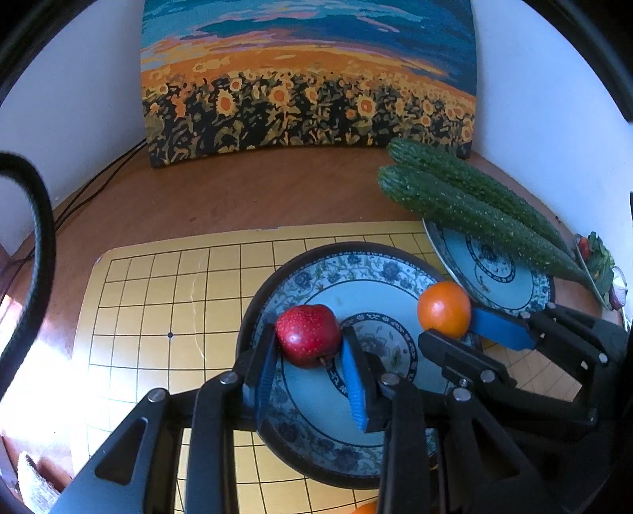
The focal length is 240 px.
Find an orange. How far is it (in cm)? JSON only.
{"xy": [444, 309], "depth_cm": 11.2}
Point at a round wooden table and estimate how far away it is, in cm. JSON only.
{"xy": [237, 198], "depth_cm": 21.1}
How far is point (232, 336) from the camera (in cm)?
13.5
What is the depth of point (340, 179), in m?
0.238
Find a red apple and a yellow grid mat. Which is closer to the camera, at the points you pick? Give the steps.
Red apple: at (309, 335), depth ≈ 10.3 cm
Yellow grid mat: at (158, 301), depth ≈ 14.3 cm
Comparison: 10.3 < 14.3
Answer: red apple
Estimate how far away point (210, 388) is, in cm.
7.1
